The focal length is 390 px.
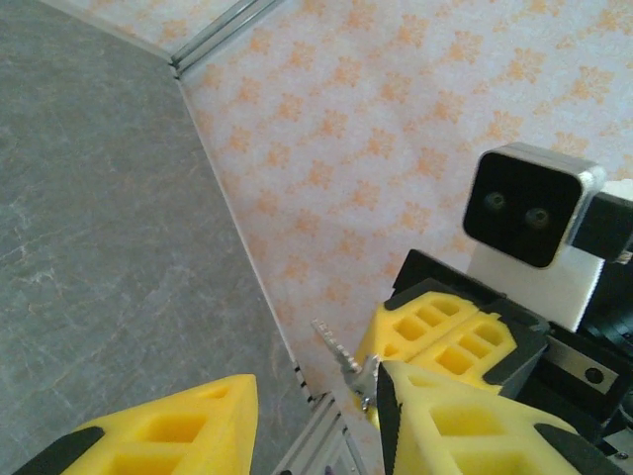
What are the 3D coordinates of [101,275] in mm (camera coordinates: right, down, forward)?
(-232, 41, 427)

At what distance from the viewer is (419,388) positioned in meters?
0.074

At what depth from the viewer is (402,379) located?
7.7cm

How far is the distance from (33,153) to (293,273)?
0.468 meters

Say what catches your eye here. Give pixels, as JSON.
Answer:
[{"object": "key", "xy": [334, 344]}]

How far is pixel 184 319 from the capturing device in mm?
507

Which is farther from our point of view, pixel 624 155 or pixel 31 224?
pixel 624 155

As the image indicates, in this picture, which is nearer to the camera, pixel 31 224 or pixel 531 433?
pixel 531 433

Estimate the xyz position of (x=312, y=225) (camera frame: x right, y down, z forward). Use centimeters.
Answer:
(0.1, -2.5, 74.2)

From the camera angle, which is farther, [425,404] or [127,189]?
[127,189]

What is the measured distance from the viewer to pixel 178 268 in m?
0.534

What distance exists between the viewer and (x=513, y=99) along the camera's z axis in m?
0.599

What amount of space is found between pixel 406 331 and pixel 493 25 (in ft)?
2.081

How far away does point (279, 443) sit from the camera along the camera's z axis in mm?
568

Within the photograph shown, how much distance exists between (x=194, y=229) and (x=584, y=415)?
53.8 cm

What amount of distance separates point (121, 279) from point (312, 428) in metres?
0.407

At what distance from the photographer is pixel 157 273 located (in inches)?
19.61

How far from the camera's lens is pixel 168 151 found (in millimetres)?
619
